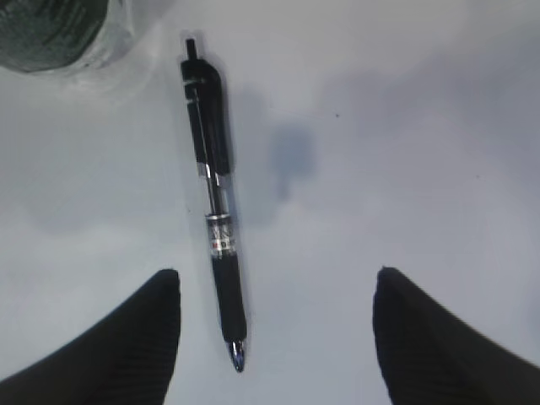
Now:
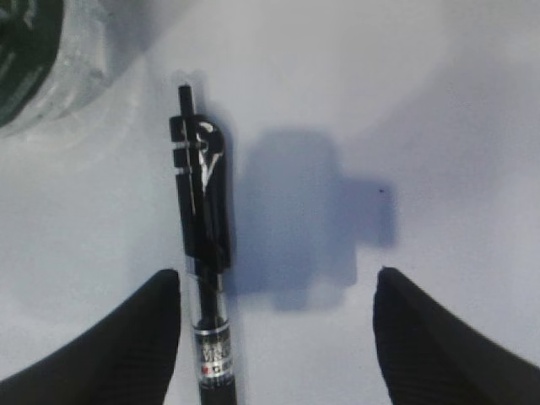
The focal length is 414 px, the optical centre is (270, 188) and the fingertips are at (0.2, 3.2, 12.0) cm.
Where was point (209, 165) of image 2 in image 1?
[211, 96]
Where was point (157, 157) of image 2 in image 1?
[172, 94]
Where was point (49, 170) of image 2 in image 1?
[94, 106]
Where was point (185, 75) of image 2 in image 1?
[189, 33]
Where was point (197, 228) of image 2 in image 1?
[205, 141]
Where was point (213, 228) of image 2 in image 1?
[215, 143]
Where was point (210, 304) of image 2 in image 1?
[216, 195]
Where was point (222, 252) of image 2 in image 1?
[223, 161]
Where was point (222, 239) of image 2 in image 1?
[223, 152]
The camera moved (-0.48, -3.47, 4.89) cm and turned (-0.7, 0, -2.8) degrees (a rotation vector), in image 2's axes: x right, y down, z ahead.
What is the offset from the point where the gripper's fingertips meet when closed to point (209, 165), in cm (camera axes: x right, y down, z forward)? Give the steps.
In image 1: (211, 96)
Lens distortion: small
With the camera's turn undone = (211, 96) rotated by (0.7, 0, 2.8) degrees = (216, 88)
Disparity in y = 88 − 165 = -77 px
Pixels from centre = 88 − 188 = -100 px
Depth = (focal length × move down − pixels from centre × move ahead) ÷ disparity = (414 × (-3.47) − (-100) × 4.89) ÷ (-77) = (-1436.58 − (-489)) ÷ (-77) = -947.58 ÷ (-77) = 12.3 cm
Right of the camera = (x − centre x) × depth ÷ focal length = (209 − 270) × 12.3 ÷ 414 = -1.8 cm
Down from the camera = (y − centre y) × depth ÷ focal length = (165 − 188) × 12.3 ÷ 414 = -0.7 cm
From the fingertips = (right, down, depth) − fingertips = (-1.8, -0.7, 12.3) − (0.2, 3.2, 12.0) = (-2.0, -3.9, 0.3) cm
Is that point where the fingertips would close? no
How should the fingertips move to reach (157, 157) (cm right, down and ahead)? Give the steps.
In image 1: (172, 94)
Lens distortion: small
With the camera's turn undone = (172, 94) rotated by (0.7, 0, 2.8) degrees = (177, 84)
Disparity in y = 84 − 157 = -73 px
Pixels from centre = 84 − 188 = -104 px
Depth = (focal length × move down − pixels from centre × move ahead) ÷ disparity = (414 × (-3.47) − (-104) × 4.89) ÷ (-73) = (-1436.58 − (-508.56)) ÷ (-73) = -928.02 ÷ (-73) = 12.7 cm
Right of the camera = (x − centre x) × depth ÷ focal length = (157 − 270) × 12.7 ÷ 414 = -3.5 cm
Down from the camera = (y − centre y) × depth ÷ focal length = (157 − 188) × 12.7 ÷ 414 = -1.0 cm
From the fingertips = (right, down, depth) − fingertips = (-3.5, -1.0, 12.7) − (0.2, 3.2, 12.0) = (-3.7, -4.2, 0.7) cm
Is that point where the fingertips would close? no
